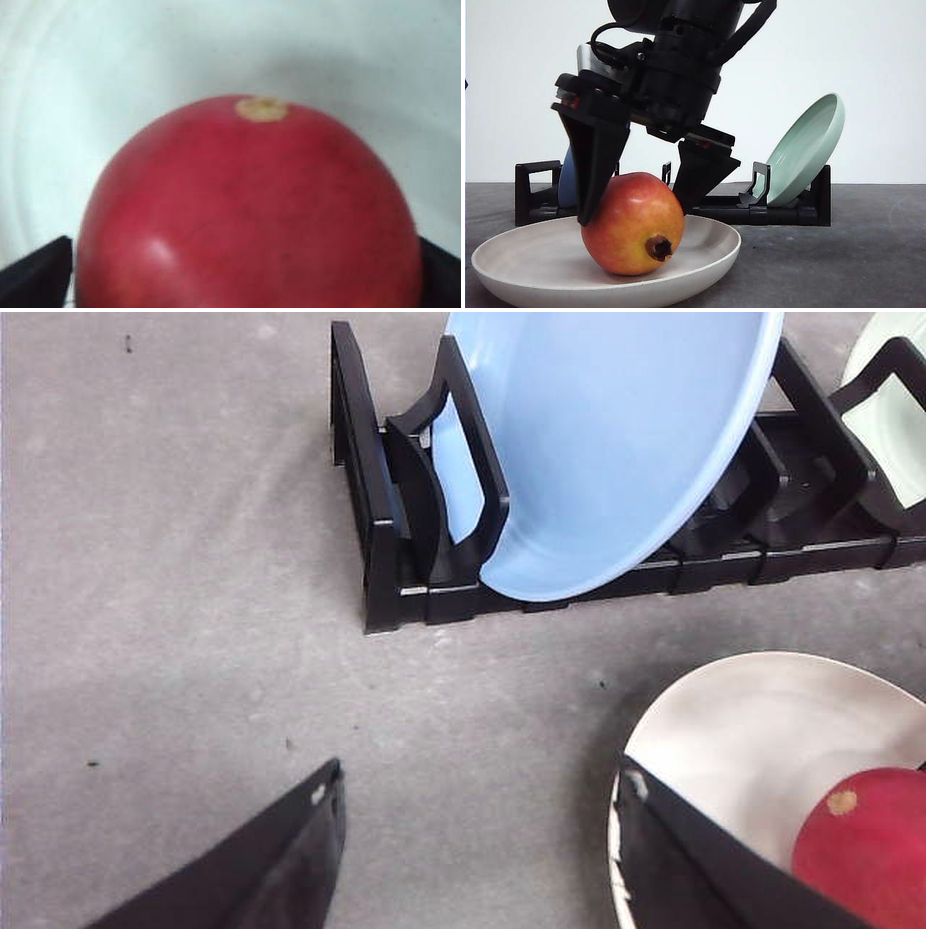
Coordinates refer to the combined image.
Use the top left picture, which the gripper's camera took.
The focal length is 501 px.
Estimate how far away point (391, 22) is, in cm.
14.1
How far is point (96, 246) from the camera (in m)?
0.091
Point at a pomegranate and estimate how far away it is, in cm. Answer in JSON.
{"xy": [246, 255], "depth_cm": 8.1}
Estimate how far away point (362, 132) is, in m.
0.146
